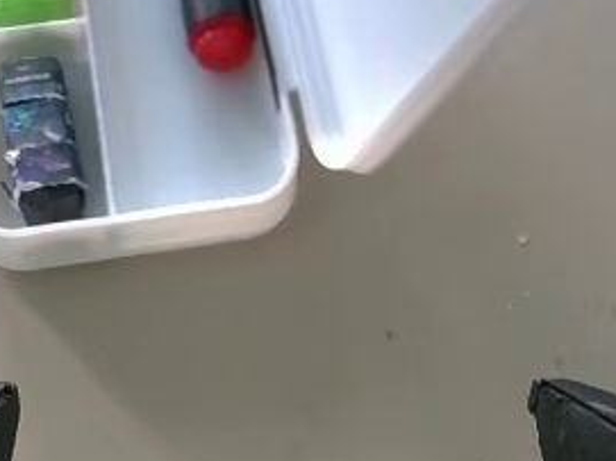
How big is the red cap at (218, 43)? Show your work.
Actual size ≈ 1.7 cm
Opposite edges: (192, 43), (253, 43)
Apparent size = 253 − 192 = 61 px
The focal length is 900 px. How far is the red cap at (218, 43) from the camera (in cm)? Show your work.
Distance = focal length × actual size / apparent size = 900 × 1.7 / 61 = 25.1 cm
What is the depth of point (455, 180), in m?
0.241
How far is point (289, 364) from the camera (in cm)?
22.1
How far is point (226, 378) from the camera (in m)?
0.220
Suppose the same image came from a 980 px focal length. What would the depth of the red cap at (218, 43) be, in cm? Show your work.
Distance = focal length × actual size / apparent size = 980 × 1.7 / 61 = 27.3 cm
